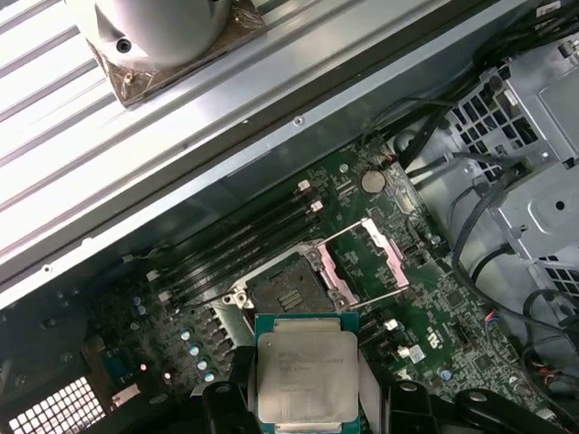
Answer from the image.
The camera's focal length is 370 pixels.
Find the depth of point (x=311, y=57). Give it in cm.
Point (x=311, y=57) sits about 35.0 centimeters away.
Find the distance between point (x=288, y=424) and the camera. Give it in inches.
It's roughly 5.9 inches from the lens.
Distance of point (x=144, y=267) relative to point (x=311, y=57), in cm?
About 24.9 centimeters apart.
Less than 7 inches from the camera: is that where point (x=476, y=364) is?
no
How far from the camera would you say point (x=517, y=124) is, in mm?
It's roughly 258 millimeters from the lens.
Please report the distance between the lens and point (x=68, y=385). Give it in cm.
I'd estimate 25.3 centimeters.
